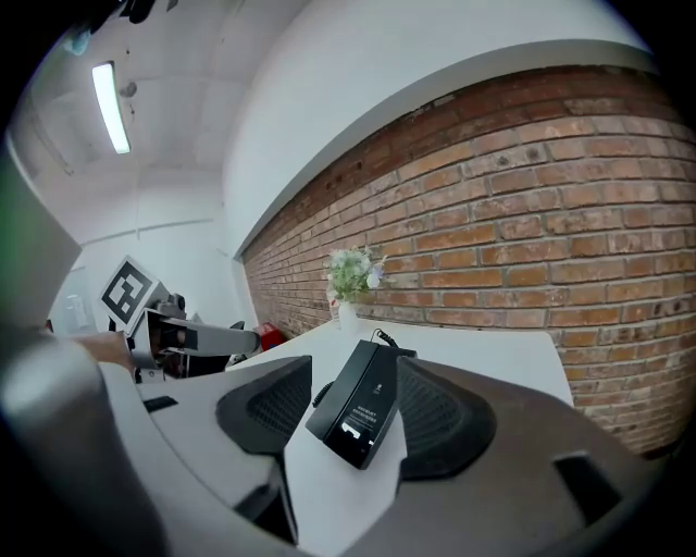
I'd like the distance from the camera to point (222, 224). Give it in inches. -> That's 89.3 inches.
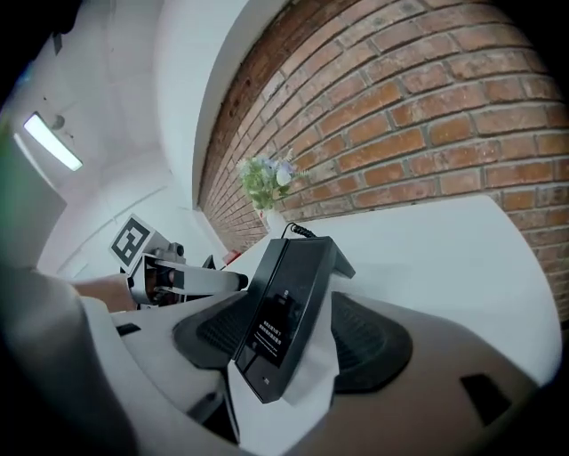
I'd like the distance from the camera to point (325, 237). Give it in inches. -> That's 6.1 inches.
